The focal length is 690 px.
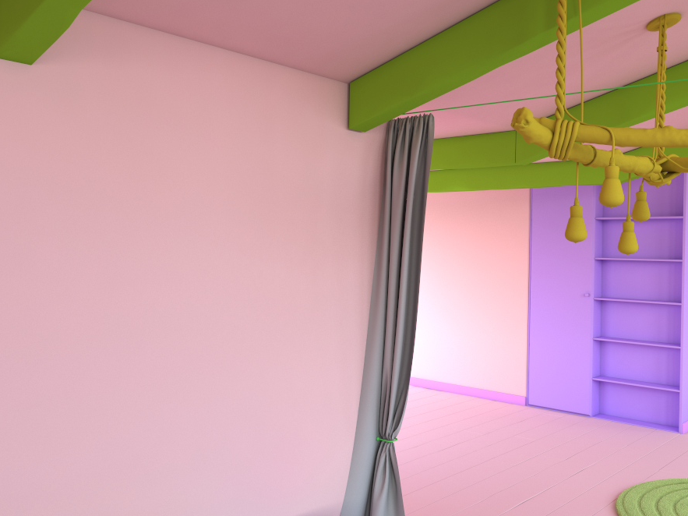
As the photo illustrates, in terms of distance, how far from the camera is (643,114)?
16.1 feet

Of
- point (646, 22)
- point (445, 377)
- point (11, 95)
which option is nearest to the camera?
point (11, 95)

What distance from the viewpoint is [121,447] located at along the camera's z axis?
3116mm

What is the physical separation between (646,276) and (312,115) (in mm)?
5461

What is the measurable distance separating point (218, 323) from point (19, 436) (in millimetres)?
1036

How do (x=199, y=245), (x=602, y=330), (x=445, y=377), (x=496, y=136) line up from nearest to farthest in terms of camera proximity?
1. (x=199, y=245)
2. (x=496, y=136)
3. (x=602, y=330)
4. (x=445, y=377)

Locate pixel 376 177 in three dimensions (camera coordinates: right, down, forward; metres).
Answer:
(0.21, -0.51, 4.36)

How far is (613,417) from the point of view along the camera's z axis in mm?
8054

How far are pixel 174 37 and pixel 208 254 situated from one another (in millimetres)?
1041

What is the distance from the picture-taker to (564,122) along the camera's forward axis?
2971mm

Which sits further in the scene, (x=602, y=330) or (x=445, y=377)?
(x=445, y=377)

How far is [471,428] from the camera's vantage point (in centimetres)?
752

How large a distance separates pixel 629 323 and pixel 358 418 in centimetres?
494

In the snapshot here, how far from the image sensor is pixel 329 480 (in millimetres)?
4109

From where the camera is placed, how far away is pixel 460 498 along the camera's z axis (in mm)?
5407

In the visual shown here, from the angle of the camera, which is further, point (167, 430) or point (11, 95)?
point (167, 430)

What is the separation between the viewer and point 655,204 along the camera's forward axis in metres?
7.79

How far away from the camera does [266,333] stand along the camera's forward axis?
373 cm

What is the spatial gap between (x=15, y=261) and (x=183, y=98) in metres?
1.09

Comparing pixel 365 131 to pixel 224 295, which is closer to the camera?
pixel 224 295

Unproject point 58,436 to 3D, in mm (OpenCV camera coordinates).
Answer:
(-1182, 738, 2904)

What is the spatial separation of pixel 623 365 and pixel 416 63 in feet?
18.5

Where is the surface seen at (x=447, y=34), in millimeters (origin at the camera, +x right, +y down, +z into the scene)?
(551, -1186, 3644)
